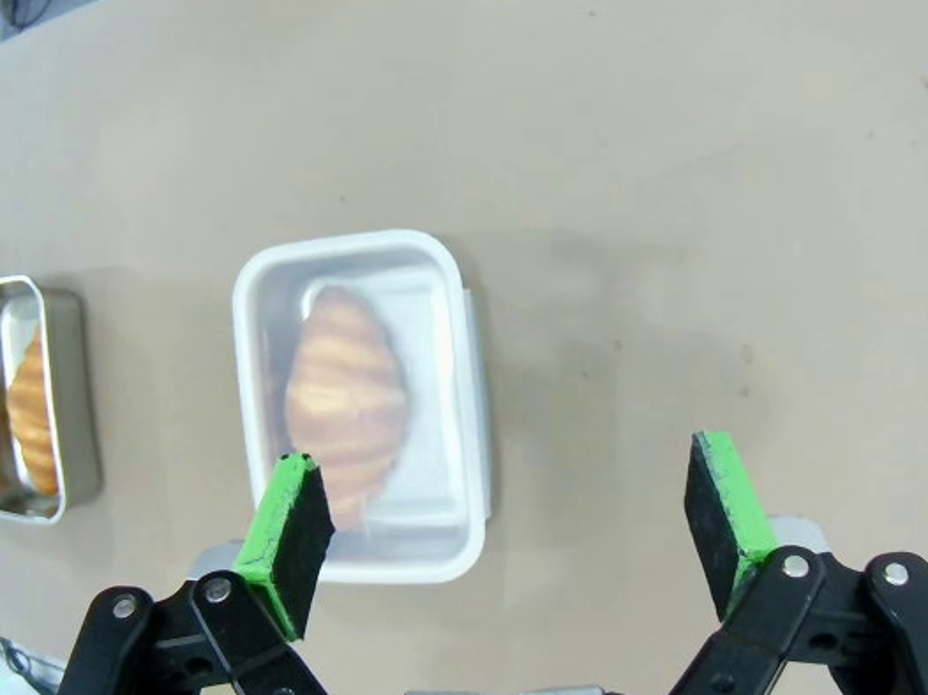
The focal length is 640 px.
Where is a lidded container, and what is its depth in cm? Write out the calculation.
Location: (367, 401)
Endpoints: (343, 237), (384, 582)
Span in pixels = √((384 − 343)² + (582 − 237)²) = 347 px
Physical span ≈ 20.5 cm
Distance = focal length × physical span ÷ span in pixels = 640 × 20.5 ÷ 347 = 37.8 cm
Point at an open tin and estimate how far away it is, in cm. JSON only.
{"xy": [20, 397], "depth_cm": 38.8}
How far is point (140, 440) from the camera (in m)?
0.42
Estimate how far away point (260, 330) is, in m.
0.37
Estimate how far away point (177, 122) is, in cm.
41.3
